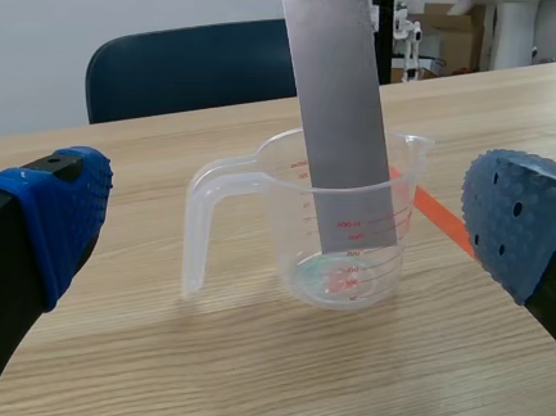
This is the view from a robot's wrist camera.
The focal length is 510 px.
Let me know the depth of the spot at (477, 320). 288 mm
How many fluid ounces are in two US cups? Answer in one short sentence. Two US cups hold 16 US fluid ounces.
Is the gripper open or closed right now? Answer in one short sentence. The gripper is open, with its two fingers wide apart.
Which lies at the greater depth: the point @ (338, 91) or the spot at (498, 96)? the spot at (498, 96)
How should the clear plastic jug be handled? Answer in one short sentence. Hold it gently by its handle and keep it upright so the metal strip inside doesn't tip it over.
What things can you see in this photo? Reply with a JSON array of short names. ["clear plastic measuring jug", "flat grey metal strip", "wooden table", "dark blue chair", "orange strip", "blue gripper fingertips", "cardboard box", "white equipment in the background"]
